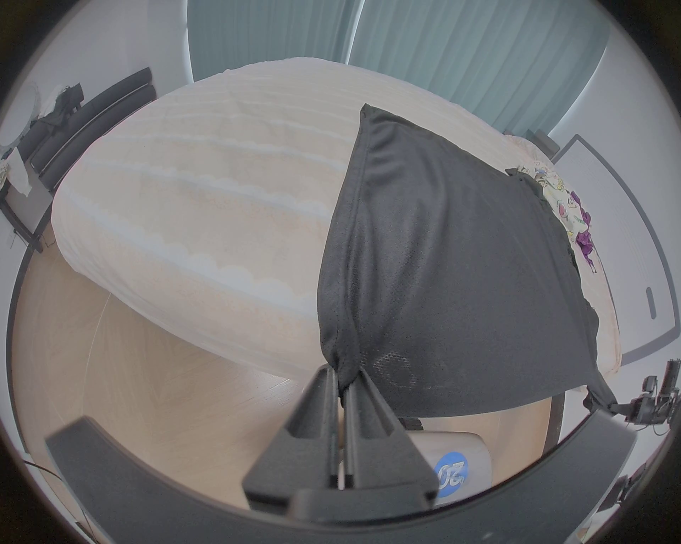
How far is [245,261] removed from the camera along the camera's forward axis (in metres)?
0.123

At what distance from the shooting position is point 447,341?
0.425 ft

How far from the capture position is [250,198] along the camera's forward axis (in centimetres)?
14.6

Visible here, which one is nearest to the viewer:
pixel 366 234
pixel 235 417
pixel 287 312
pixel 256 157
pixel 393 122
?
pixel 287 312

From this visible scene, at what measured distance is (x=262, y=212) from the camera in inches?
5.59

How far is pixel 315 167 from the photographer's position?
0.179m

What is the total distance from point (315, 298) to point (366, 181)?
124 millimetres

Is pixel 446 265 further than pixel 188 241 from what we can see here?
Yes

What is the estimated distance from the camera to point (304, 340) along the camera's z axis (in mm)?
122

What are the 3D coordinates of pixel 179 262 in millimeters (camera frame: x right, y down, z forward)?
(-122, -8, 115)

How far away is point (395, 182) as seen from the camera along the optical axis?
0.576ft

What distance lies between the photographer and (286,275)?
0.124 meters

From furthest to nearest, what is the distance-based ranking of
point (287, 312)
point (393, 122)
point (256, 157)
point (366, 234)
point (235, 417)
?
point (235, 417)
point (393, 122)
point (256, 157)
point (366, 234)
point (287, 312)

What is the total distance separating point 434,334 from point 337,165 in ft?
0.627

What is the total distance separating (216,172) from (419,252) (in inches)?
8.31

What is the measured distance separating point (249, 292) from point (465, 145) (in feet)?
1.813

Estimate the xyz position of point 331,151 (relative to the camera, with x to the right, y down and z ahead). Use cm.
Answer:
(-1.0, -14.7, 20.0)

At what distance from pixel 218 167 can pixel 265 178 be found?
0.197 feet

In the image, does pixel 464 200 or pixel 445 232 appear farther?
pixel 464 200

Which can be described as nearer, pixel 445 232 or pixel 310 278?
pixel 310 278

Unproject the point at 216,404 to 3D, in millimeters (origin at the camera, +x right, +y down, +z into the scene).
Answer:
(-341, 369, 388)

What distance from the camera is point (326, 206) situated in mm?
157

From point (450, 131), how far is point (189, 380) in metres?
1.015
